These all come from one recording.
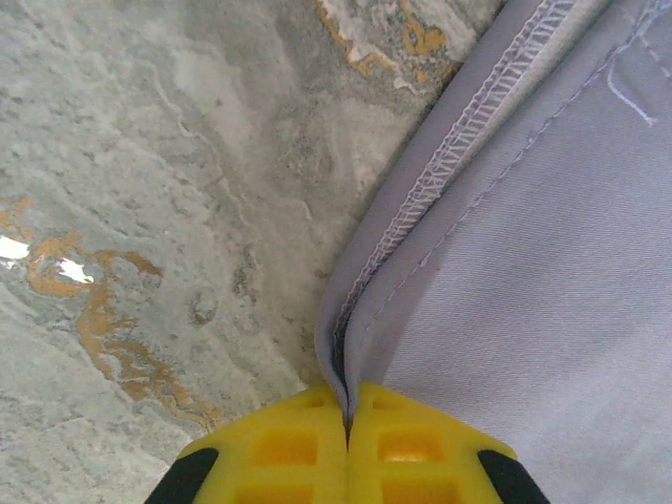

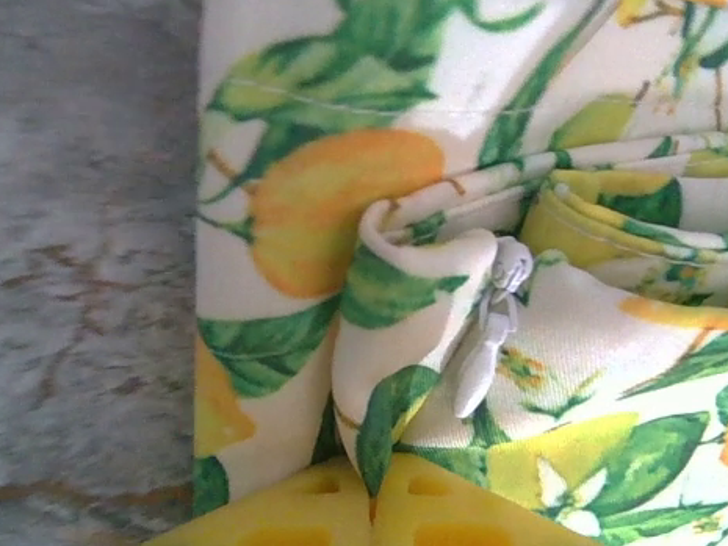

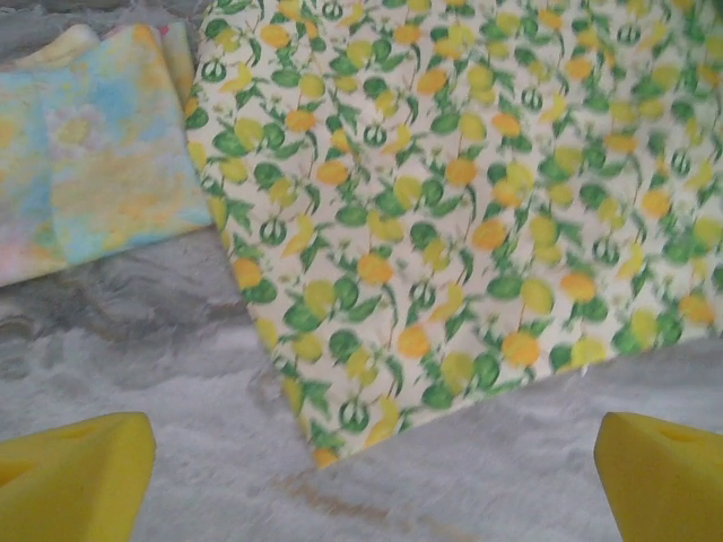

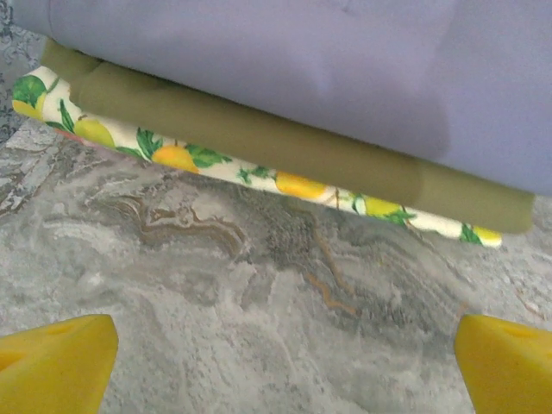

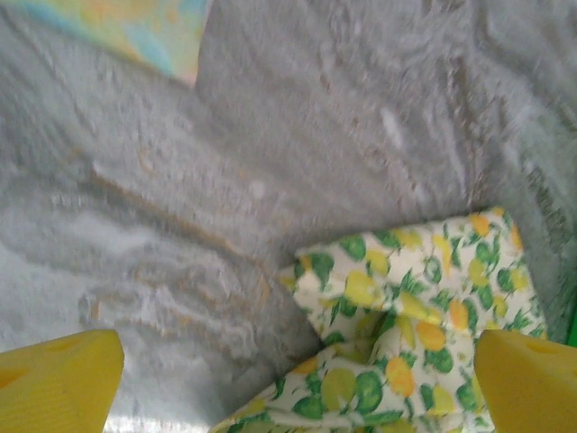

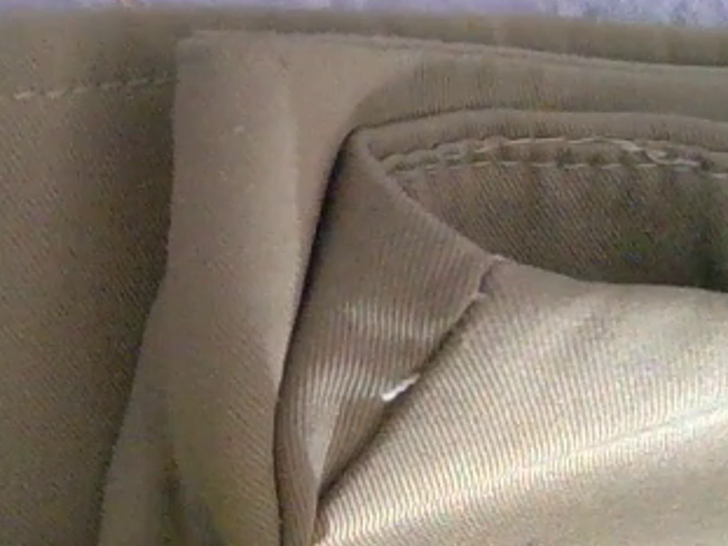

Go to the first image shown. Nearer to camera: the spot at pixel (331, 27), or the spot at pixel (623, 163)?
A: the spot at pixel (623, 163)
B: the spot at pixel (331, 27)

B

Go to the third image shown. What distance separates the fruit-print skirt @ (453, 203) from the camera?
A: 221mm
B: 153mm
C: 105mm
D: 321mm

D

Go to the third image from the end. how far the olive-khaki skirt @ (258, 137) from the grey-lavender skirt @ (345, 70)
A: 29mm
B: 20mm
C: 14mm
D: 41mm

D

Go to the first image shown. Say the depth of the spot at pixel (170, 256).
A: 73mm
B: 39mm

A

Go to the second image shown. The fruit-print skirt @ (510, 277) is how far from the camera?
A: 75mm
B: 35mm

A

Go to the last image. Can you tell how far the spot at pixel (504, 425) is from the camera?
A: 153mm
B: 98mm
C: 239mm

B

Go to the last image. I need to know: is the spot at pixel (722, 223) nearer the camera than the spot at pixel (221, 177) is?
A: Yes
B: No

B

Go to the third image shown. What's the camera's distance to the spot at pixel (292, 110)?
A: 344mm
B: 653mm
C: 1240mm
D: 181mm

A

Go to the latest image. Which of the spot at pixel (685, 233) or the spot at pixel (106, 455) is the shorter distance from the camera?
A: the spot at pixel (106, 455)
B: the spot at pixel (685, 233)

A

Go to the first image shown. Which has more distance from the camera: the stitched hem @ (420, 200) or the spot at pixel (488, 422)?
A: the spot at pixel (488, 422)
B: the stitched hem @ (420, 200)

A

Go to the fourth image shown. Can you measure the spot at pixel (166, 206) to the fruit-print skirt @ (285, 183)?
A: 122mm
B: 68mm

B

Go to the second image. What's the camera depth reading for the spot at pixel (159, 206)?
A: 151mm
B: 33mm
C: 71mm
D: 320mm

C

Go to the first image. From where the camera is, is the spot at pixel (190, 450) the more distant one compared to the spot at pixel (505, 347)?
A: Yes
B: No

B

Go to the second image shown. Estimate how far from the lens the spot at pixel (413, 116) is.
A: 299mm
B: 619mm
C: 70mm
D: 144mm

C

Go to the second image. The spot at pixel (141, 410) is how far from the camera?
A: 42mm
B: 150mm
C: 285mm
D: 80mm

D

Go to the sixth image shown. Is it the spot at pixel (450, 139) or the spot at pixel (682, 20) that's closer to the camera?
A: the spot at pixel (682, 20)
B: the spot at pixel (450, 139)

B

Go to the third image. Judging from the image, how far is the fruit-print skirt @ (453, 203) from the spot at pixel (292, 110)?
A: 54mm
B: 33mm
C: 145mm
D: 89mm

C

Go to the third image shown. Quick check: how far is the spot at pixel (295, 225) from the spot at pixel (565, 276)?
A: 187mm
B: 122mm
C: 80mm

A

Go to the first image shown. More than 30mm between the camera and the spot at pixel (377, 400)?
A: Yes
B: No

A

